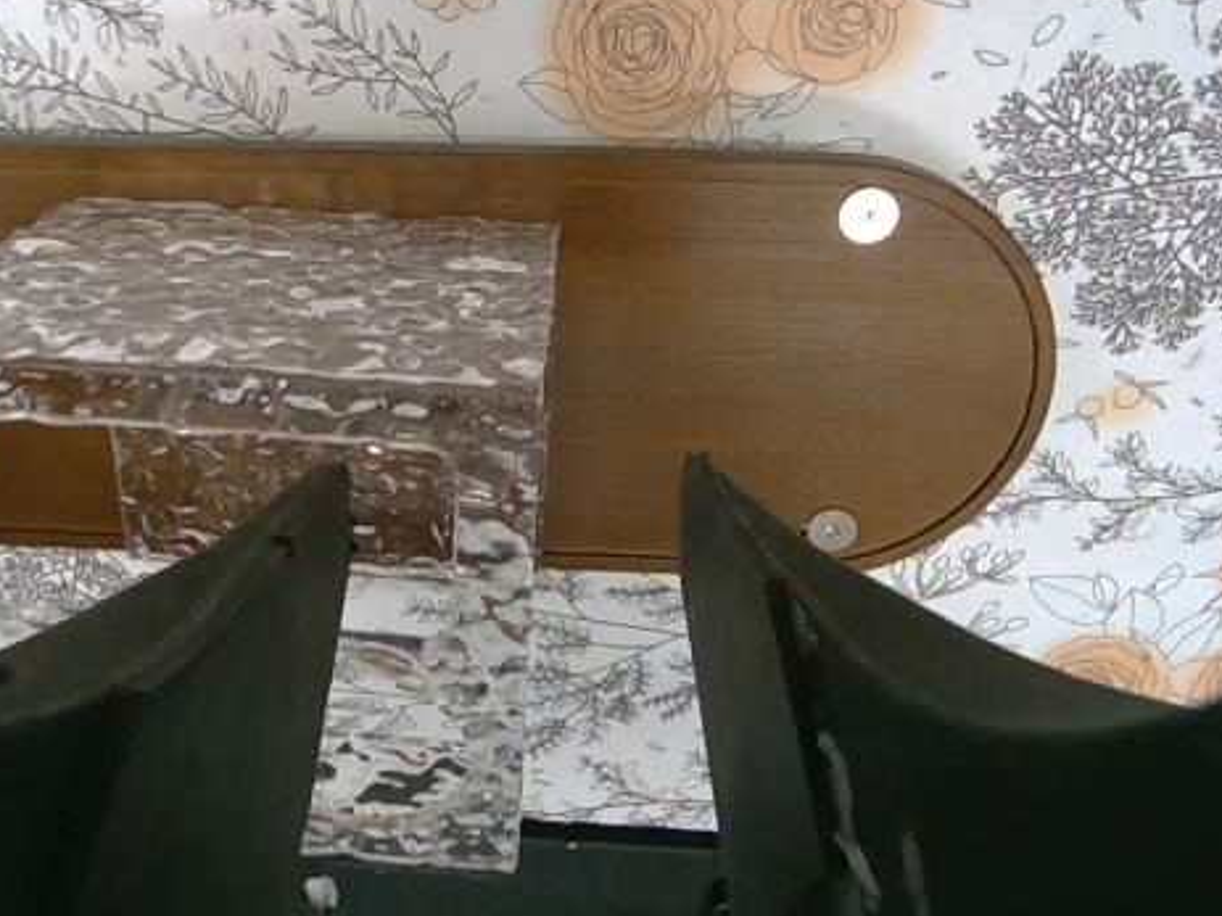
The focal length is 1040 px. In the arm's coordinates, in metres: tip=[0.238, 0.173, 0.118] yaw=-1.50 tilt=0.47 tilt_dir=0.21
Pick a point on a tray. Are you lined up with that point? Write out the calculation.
Tray: pixel (735, 333)
Going straight down, the gripper lands at: (513, 490)
Offset right in the image ≈ 0.041 m
Offset up in the image ≈ -0.007 m, after correcting for the viewing angle (in raw pixels, the point is above the landing spot)
Image right, in the arm's axes = (cos(yaw), sin(yaw)) = (cos(-1.50), sin(-1.50)) = (0.071, -0.997)
Image up, in the arm's axes = (-sin(yaw), cos(yaw)) = (0.997, 0.071)
Move = offset right × image right + offset up × image up = 0.041 × (0.071, -0.997) + (-0.007) × (0.997, 0.071) = (-0.004, -0.041) m
Target = tip + move = (0.238, 0.173) + (-0.004, -0.041) = (0.234, 0.132) m
Distance to move = √((-0.004)² + (-0.041)²) = 0.041 m
Lined up (within 0.02 m)? 0.041 ≥ 0.02, so no
